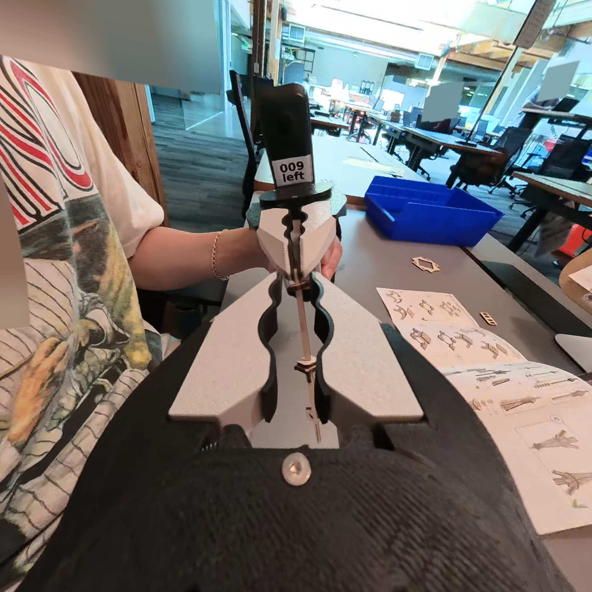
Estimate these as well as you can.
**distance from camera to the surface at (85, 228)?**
233 millimeters.

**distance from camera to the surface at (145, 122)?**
710 millimeters.

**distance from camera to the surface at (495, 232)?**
2999 millimeters.

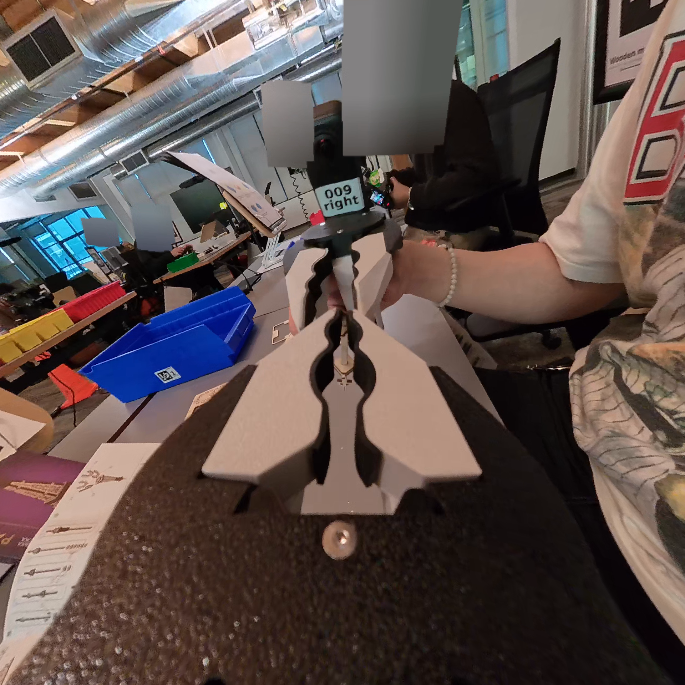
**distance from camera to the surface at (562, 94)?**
2829 millimeters.

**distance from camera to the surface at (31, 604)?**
239 millimeters.

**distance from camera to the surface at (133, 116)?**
4714 millimeters.

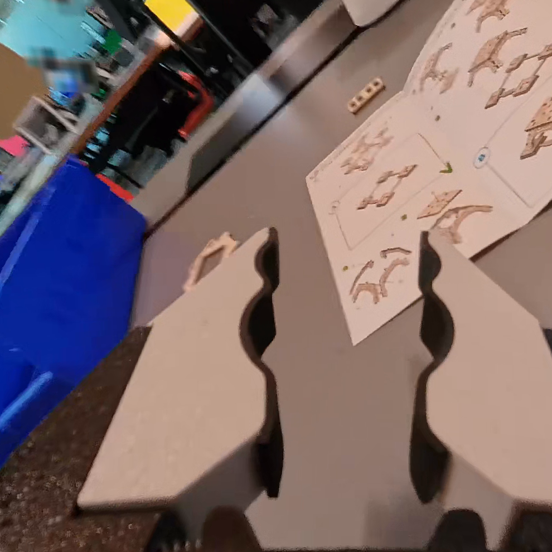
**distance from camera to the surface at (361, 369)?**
191 millimeters.

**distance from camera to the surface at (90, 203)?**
497 millimeters.

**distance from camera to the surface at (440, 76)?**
247 millimeters.

